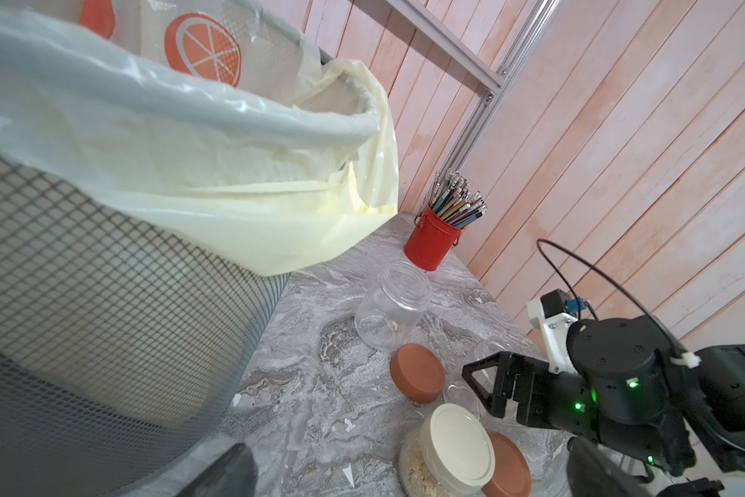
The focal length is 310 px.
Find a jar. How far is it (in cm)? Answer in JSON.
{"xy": [394, 304], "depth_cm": 39.1}
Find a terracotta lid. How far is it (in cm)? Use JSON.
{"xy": [416, 368], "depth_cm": 43.2}
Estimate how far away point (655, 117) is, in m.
0.612
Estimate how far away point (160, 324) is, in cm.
13.8
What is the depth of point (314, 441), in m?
0.314
